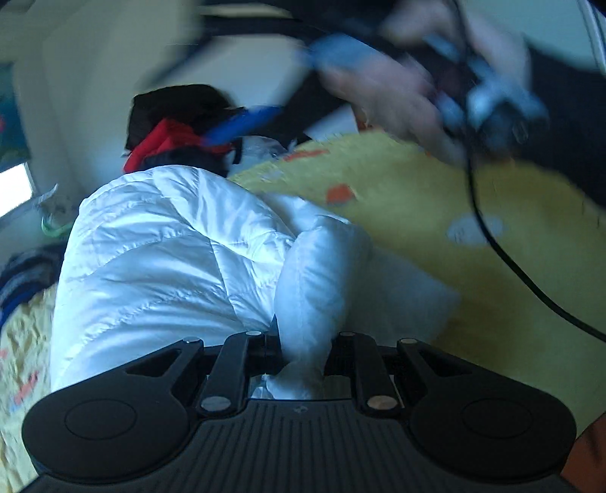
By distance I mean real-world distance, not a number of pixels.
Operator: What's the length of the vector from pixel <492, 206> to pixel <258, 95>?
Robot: approximately 81.3 in
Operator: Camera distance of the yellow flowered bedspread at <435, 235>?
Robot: approximately 10.5 in
